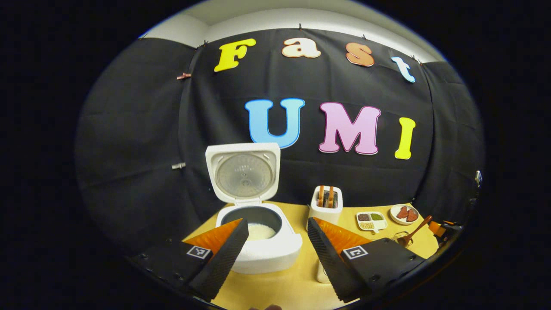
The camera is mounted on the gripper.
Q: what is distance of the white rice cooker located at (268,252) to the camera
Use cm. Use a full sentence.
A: The z-distance from the camera to the white rice cooker located at (268,252) is 23.1 centimeters.
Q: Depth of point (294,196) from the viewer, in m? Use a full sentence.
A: The range from the camera to point (294,196) is 0.760 meters.
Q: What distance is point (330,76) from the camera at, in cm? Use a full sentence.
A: From the viewpoint of this photo, point (330,76) is 59.0 centimeters away.
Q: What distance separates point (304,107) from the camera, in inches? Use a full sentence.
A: Relative to the camera, point (304,107) sits at a depth of 26.6 inches.
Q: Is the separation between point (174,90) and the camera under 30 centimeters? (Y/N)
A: N
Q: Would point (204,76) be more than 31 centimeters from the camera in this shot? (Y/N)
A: Y
